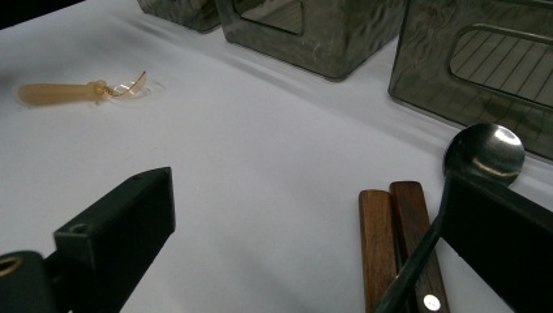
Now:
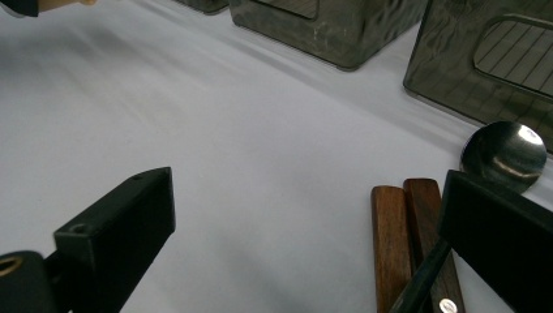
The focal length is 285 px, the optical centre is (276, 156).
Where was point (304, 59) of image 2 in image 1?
[294, 71]
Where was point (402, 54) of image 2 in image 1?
[387, 62]
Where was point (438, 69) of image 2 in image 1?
[419, 77]
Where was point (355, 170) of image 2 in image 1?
[344, 175]
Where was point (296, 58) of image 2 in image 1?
[287, 70]
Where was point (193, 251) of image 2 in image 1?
[190, 259]
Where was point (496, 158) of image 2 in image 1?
[475, 159]
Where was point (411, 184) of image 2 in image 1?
[396, 187]
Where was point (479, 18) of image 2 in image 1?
[451, 28]
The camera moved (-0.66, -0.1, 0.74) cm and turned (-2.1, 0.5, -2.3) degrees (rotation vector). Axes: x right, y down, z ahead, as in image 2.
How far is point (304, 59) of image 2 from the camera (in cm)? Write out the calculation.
Same point in image 1: (294, 71)
Lens distortion: small
With the camera's turn undone = (294, 71) rotated by (2.1, -0.5, 2.3) degrees = (295, 60)
Disparity in x = 295 - 304 = -9 px, too small to triangulate
Estimated depth: about 23.5 cm
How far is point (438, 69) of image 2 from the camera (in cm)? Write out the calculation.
Same point in image 1: (419, 77)
Lens distortion: small
With the camera's turn undone = (419, 77) rotated by (2.1, -0.5, 2.3) degrees = (421, 72)
Disparity in x = 421 - 438 = -17 px
Pixels from centre = 421 - 276 = 145 px
Depth = (focal length * move right - pixels from centre * move ahead) / disparity = (285 * (-0.66) - 145 * 0.74) / (-17) = (-188.1 - 107.3) / (-17) = -295.4 / (-17) = 17.4 cm
